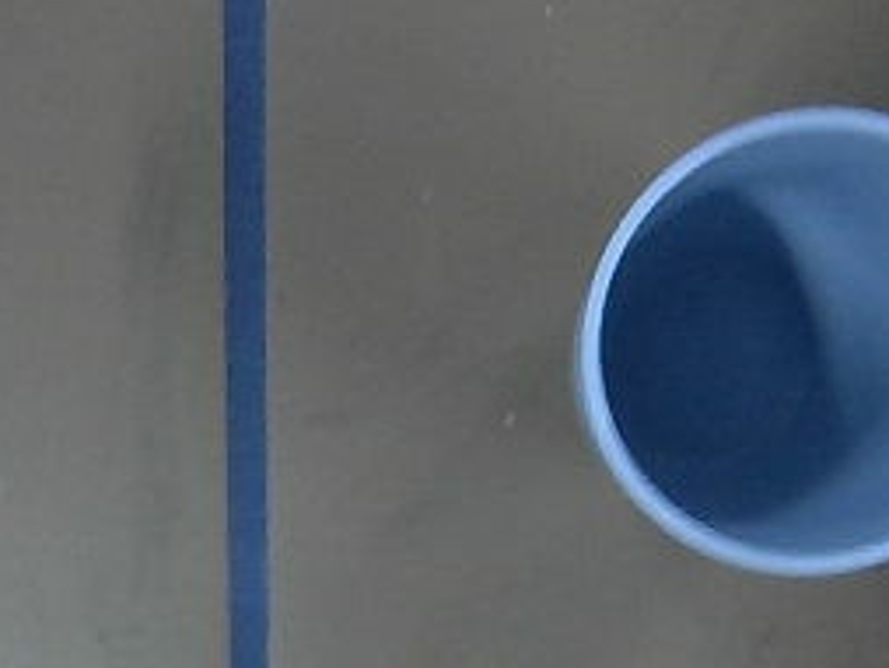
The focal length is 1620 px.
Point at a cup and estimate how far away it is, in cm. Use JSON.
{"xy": [810, 358], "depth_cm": 37.9}
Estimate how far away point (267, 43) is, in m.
0.381
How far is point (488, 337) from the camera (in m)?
0.385
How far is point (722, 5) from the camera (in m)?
0.374
